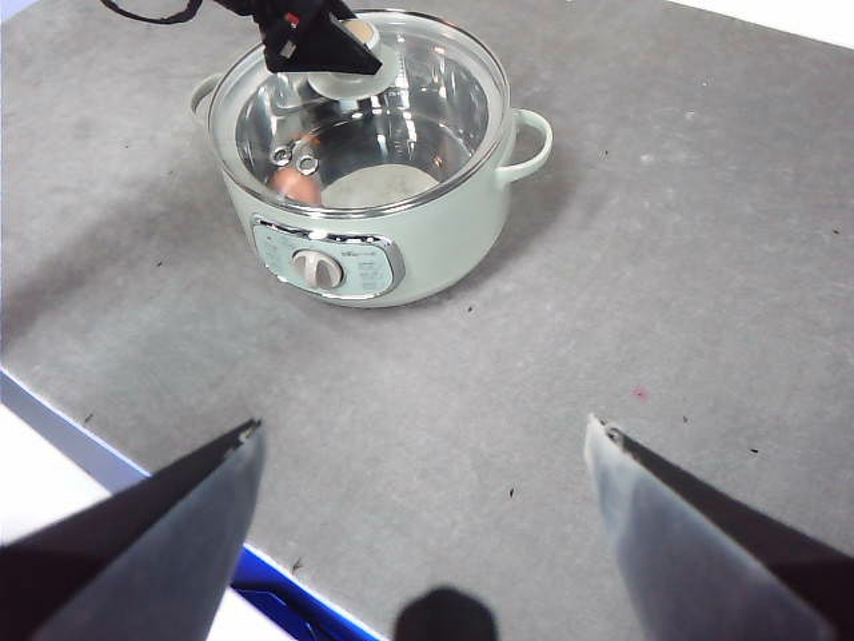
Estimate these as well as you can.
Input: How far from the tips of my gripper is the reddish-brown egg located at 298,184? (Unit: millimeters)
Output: 440 millimeters.
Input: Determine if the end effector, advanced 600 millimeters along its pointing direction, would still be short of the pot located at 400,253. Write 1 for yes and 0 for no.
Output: 0
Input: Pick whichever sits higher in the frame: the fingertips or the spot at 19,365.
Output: The spot at 19,365.
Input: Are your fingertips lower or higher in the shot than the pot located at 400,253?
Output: Lower.
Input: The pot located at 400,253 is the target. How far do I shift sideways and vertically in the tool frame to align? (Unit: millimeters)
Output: 28 millimeters left; 45 millimeters down.
